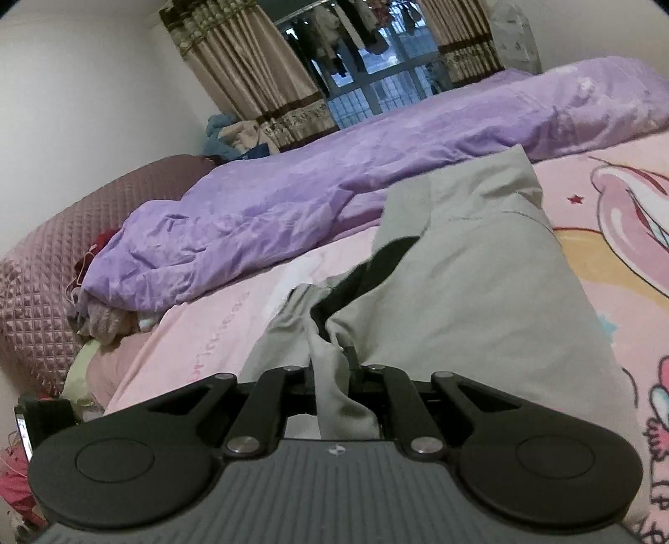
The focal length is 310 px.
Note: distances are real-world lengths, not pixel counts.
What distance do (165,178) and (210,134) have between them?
977mm

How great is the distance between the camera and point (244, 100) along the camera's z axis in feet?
7.01

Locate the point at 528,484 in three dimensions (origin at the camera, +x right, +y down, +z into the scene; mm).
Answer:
(34, 37, 38)

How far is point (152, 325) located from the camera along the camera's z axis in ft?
2.28

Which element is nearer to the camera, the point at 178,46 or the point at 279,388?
the point at 279,388

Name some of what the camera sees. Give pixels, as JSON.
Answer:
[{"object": "grey jacket fabric", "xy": [481, 301]}, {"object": "quilted mauve headboard", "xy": [37, 275]}, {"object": "window", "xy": [385, 61]}]

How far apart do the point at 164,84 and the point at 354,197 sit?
8.410 ft

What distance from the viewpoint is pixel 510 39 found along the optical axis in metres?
1.53

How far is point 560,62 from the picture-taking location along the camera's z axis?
1290mm

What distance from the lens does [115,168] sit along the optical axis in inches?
59.77

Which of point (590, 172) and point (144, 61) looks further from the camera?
point (144, 61)

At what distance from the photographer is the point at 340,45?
2.45 m

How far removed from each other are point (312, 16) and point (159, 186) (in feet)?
7.25

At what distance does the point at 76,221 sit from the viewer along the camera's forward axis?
99.8 centimetres

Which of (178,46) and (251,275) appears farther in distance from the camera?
(178,46)

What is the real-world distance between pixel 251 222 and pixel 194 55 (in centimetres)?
254.0

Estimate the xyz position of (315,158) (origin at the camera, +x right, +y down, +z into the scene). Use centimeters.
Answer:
(-5.5, -32.9, 81.9)

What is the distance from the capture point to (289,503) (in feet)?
0.13
